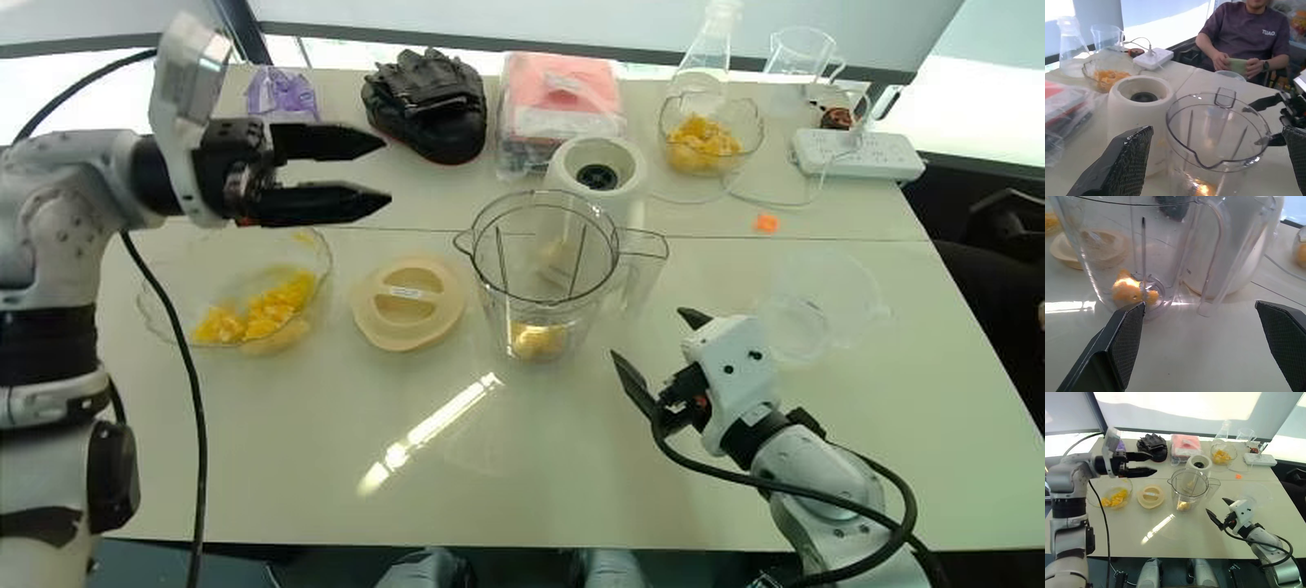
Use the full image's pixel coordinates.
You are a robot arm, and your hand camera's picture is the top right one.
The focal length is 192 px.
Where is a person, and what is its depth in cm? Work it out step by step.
Position in the image: (1249, 31)
Edges: (1195, 42), (1288, 42)
Span in the image = 1288 − 1195 = 93 px
True span ≈ 53.6 cm
Distance from the camera = focal length × true span ÷ span in the image = 192 × 53.6 ÷ 93 = 110.7 cm
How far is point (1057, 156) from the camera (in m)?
0.35
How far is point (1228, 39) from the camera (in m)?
1.09
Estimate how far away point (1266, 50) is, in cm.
109.0
